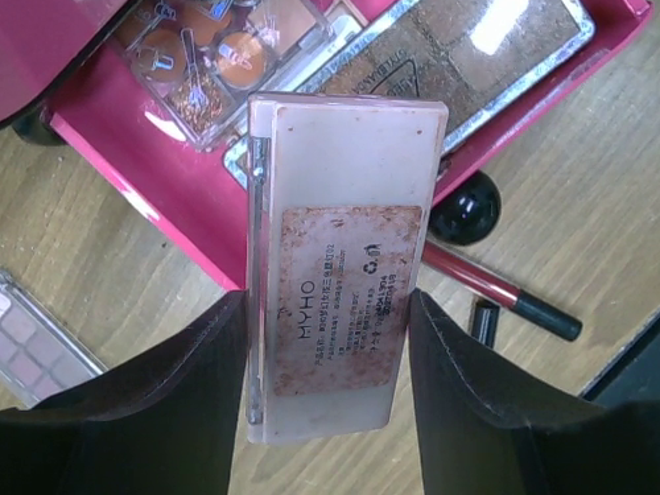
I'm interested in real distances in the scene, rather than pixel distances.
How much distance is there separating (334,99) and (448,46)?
0.08m

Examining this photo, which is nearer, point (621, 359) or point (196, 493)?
point (196, 493)

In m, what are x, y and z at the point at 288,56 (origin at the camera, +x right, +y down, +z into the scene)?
(-0.015, -0.067, 0.181)

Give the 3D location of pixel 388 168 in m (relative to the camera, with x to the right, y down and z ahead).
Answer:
(0.014, -0.019, 0.122)

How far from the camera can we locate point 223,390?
4.34 inches

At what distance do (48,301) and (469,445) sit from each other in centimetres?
31.9

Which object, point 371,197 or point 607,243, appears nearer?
point 371,197

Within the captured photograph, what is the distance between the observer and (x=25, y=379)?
333 millimetres

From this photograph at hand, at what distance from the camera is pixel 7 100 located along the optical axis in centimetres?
14.7

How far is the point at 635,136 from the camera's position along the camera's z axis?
0.25 m

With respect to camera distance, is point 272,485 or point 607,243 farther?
point 272,485

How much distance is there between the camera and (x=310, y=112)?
0.11 metres

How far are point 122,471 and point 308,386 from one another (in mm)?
89

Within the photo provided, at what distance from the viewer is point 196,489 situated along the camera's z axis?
92 mm

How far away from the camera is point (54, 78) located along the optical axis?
153 millimetres

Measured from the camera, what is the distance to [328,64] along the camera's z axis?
0.575 ft

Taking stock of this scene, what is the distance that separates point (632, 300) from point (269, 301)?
222mm

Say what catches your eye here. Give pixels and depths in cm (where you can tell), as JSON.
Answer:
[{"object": "flat pink palette", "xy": [342, 272], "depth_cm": 13.3}, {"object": "knob", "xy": [465, 207], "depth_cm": 18.3}, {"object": "clear case", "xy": [210, 46]}, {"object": "larger palette", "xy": [481, 20], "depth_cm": 16.8}]
